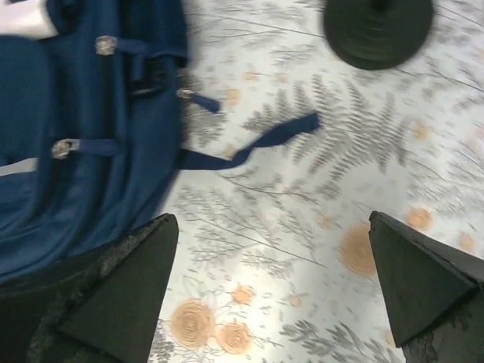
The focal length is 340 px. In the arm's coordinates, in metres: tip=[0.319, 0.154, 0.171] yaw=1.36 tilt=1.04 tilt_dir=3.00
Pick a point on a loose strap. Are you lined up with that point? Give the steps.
Loose strap: pixel (252, 144)
Where the gripper would land if it went straight down: (294, 228)
Offset right in the picture ≈ -0.040 m
Offset up in the picture ≈ 0.080 m
Picture right, in the arm's axes = (cos(yaw), sin(yaw)) = (cos(1.36), sin(1.36)) = (0.209, 0.978)
Picture up, in the arm's axes = (-sin(yaw), cos(yaw)) = (-0.978, 0.209)
Move = offset right × picture right + offset up × picture up = -0.040 × (0.209, 0.978) + 0.080 × (-0.978, 0.209) = (-0.087, -0.022) m
Target = tip + move = (0.319, 0.154) + (-0.087, -0.022) = (0.232, 0.132) m
Length of the move = √((-0.087)² + (-0.022)²) = 0.090 m
Lined up (within 0.02 m)? 0.090 ≥ 0.02, so no
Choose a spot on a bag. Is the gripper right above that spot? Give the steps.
Bag: pixel (11, 160)
Where the gripper would land if it went straight down: (294, 228)
Offset right in the picture ≈ -0.189 m
Offset up in the picture ≈ 0.044 m
Picture right, in the arm's axes = (cos(yaw), sin(yaw)) = (cos(1.36), sin(1.36)) = (0.209, 0.978)
Picture up, in the arm's axes = (-sin(yaw), cos(yaw)) = (-0.978, 0.209)
Move = offset right × picture right + offset up × picture up = -0.189 × (0.209, 0.978) + 0.044 × (-0.978, 0.209) = (-0.083, -0.176) m
Target = tip + move = (0.319, 0.154) + (-0.083, -0.176) = (0.236, -0.022) m
Length of the move = √((-0.083)² + (-0.176)²) = 0.195 m
Lined up (within 0.02 m)? 0.195 ≥ 0.02, so no
